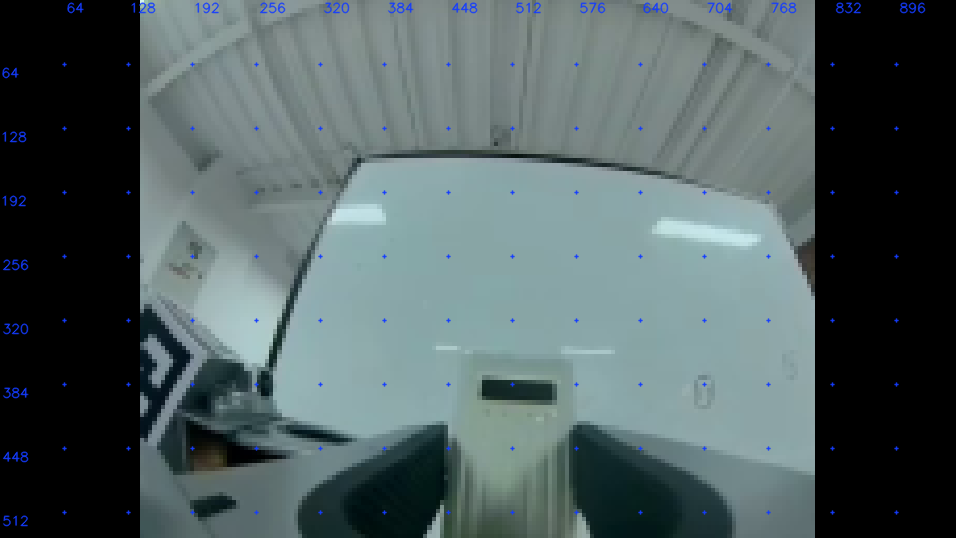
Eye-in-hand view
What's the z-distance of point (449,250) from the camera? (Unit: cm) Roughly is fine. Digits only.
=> 43
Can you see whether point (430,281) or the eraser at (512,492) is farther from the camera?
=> point (430,281)
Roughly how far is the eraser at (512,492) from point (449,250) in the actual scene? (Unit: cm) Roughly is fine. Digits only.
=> 38
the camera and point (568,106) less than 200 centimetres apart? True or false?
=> true
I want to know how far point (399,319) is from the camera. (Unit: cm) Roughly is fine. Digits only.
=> 38
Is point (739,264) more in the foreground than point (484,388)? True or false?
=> false
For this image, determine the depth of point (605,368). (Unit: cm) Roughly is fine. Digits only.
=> 31
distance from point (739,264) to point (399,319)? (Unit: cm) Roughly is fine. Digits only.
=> 65
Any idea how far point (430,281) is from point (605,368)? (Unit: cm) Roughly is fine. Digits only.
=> 29
